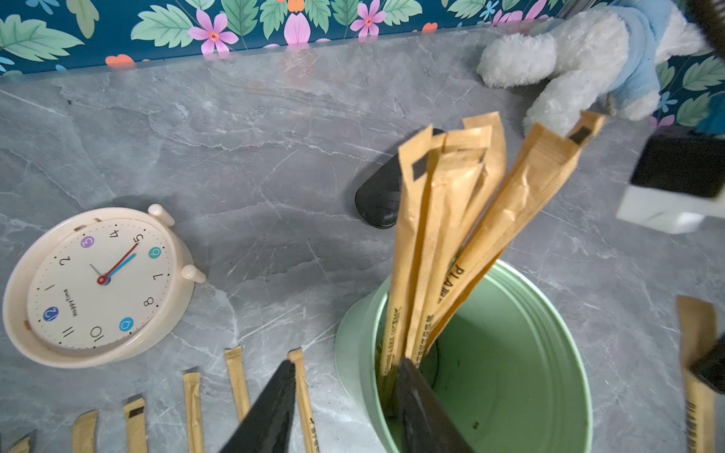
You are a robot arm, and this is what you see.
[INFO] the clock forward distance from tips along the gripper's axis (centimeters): 11
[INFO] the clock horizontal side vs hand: left
